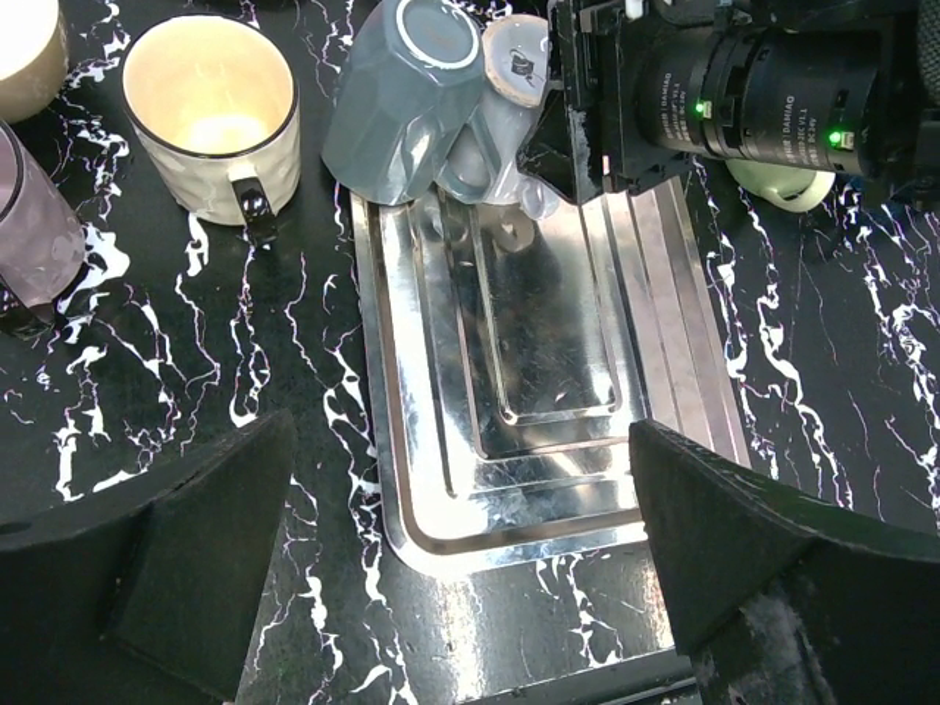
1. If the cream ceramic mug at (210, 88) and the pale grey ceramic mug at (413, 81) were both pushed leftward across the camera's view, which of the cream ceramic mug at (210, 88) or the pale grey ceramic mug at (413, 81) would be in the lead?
the cream ceramic mug
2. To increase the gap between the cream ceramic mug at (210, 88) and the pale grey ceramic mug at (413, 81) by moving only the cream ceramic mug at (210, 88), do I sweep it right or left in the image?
left
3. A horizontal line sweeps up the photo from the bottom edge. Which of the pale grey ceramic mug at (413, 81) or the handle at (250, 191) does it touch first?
the handle
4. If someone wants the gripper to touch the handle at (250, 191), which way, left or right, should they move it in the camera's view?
left
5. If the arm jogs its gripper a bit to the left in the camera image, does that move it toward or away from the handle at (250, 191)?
toward
